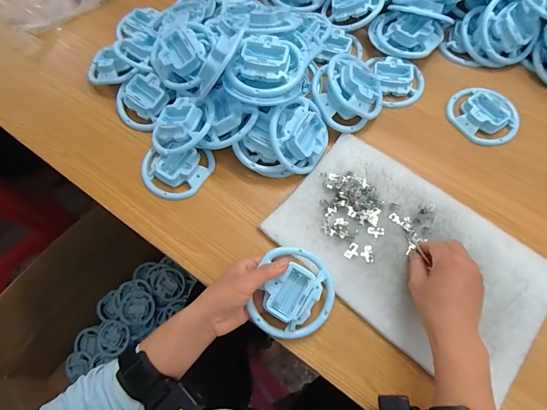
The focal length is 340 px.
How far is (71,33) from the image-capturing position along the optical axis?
61.5 centimetres

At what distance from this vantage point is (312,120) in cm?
48.1

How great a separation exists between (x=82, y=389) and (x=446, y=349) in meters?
0.36

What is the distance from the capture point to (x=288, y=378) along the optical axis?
1.02m

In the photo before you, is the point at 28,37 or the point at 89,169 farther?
the point at 28,37

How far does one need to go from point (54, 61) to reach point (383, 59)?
547 mm

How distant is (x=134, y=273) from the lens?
105.4 cm

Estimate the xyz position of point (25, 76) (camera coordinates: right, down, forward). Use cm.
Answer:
(-41.0, -21.1, 55.9)

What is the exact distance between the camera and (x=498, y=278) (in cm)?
43.1

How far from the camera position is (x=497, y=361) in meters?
0.39

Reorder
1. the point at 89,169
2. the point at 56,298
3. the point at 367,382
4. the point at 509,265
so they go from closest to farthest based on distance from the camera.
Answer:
the point at 367,382 < the point at 509,265 < the point at 89,169 < the point at 56,298

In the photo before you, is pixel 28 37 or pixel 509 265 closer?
pixel 509 265

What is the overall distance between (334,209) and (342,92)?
170 millimetres

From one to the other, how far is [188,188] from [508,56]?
54.4cm

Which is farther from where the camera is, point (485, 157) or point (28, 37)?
point (28, 37)

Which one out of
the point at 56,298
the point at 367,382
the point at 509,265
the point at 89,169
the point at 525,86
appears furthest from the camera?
the point at 56,298

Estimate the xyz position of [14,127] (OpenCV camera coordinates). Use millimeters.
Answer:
(-396, -117, 511)

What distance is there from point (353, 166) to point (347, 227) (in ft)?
0.32

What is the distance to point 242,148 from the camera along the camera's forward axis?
48.1 cm

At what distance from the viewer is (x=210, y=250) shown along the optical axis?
0.44 meters

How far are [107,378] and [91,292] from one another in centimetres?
74.8

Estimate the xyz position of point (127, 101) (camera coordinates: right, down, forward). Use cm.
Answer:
(-22.2, -15.5, 51.7)

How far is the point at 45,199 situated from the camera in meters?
1.16
